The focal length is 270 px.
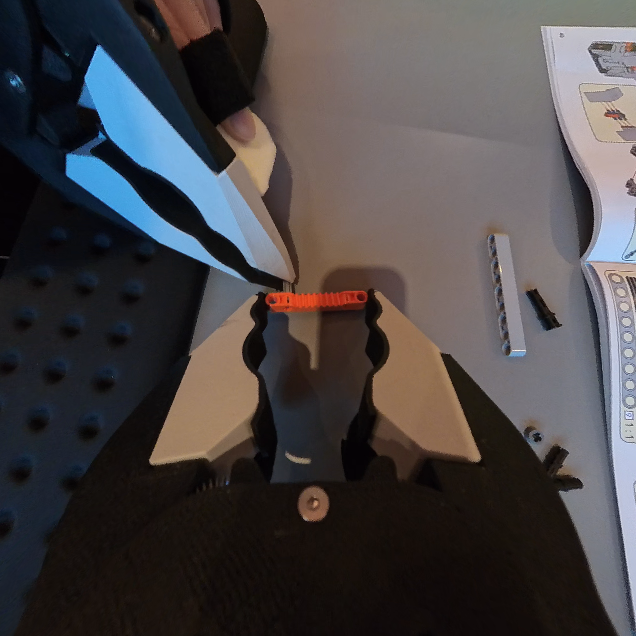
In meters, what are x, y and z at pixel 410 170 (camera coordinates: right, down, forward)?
(0.059, -0.094, 0.171)

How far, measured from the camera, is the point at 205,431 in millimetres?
67

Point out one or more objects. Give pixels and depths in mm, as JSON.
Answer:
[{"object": "long grey holed beam", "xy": [507, 296], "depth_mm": 147}, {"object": "grey table", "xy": [413, 155], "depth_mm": 173}, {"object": "grey pin", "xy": [289, 285], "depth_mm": 151}, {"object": "black studded mat", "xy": [69, 327], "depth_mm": 131}, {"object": "open instruction booklet", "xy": [612, 172], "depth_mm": 154}, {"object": "black pin", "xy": [544, 311], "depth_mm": 146}]

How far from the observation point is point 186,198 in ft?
0.348

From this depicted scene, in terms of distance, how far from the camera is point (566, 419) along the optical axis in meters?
0.140

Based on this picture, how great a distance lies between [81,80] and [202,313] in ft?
0.335

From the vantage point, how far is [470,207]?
165mm

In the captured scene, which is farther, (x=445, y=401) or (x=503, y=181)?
(x=503, y=181)

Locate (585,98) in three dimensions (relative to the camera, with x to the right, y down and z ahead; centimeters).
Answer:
(17.8, -14.6, 17.8)

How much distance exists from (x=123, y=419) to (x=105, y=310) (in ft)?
0.177

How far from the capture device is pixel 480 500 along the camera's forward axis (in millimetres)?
54

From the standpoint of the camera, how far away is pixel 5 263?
172mm

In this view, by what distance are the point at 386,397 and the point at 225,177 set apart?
0.093 m

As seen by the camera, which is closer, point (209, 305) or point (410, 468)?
point (410, 468)

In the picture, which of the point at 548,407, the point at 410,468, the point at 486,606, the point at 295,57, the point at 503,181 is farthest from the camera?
the point at 295,57

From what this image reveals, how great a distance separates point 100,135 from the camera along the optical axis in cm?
10.8

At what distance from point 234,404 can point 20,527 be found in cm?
12.7

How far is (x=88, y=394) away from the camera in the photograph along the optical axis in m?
0.125
